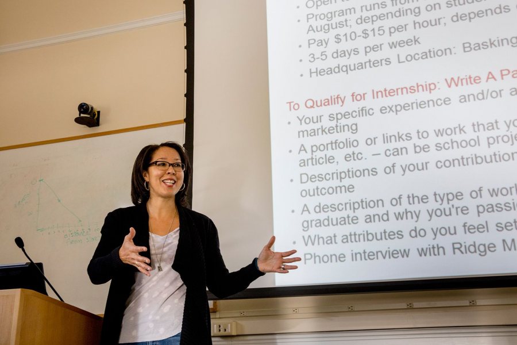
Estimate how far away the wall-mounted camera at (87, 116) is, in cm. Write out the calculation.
Edge pixels: (75, 117), (99, 124)
Real size across the view: about 16.0 cm
Apparent size = sqrt((99 - 75)^2 + (124 - 117)^2) = 25 px
Focal length: about 500 px
Distance = focal length * real size / apparent size = 500 * 16.0 / 25 = 320.0 cm
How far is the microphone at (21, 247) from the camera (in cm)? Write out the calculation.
Edge pixels: (15, 237), (64, 301)
Real size across the view: about 30.2 cm
Apparent size = sqrt((64 - 15)^2 + (301 - 237)^2) = 81 px
Distance = focal length * real size / apparent size = 500 * 30.2 / 81 = 186.4 cm
